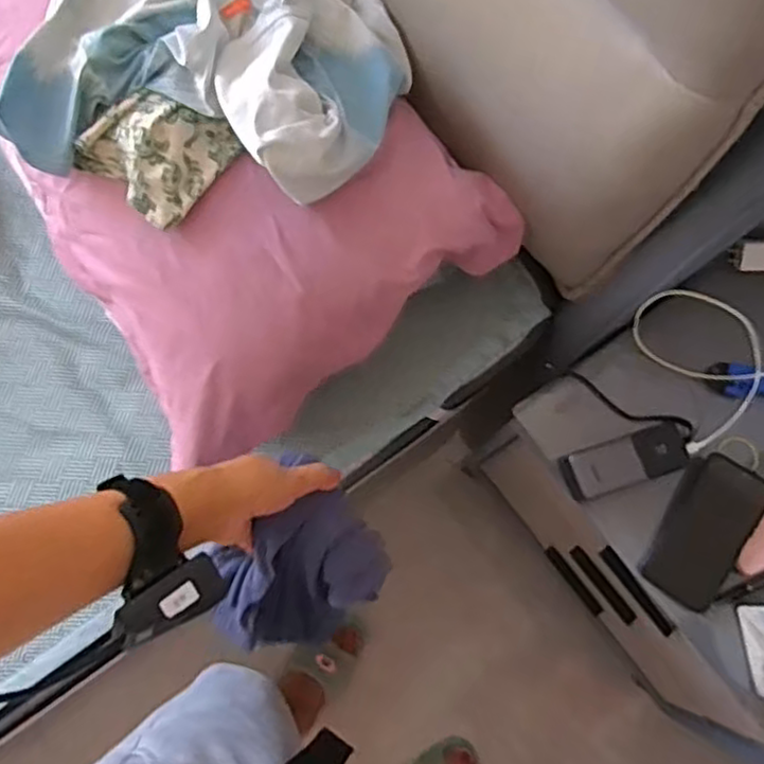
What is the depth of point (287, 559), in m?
0.58
